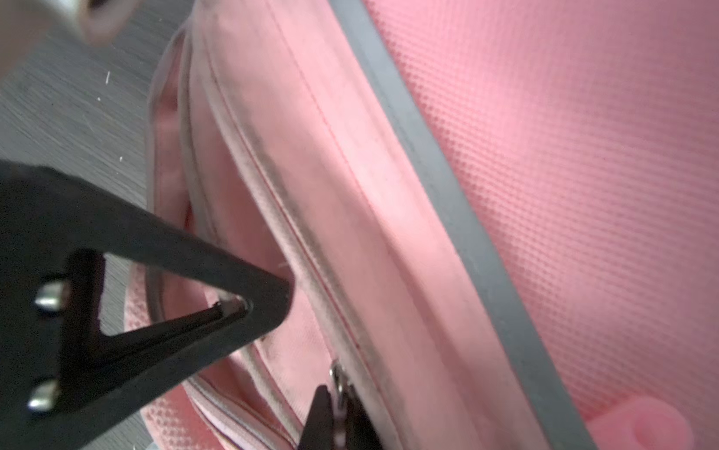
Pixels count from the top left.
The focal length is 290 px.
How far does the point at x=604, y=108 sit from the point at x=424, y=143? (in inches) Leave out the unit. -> 1.5
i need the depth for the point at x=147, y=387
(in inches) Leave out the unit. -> 3.1
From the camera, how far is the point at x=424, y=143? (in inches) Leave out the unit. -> 2.8
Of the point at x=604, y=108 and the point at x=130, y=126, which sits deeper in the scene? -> point at x=130, y=126
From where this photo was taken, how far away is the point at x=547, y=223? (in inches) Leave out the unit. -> 2.6
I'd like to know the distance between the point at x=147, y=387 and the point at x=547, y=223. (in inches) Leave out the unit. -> 4.4
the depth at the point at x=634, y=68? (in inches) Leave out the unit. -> 2.6
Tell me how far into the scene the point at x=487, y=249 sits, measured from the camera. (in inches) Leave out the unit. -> 2.8
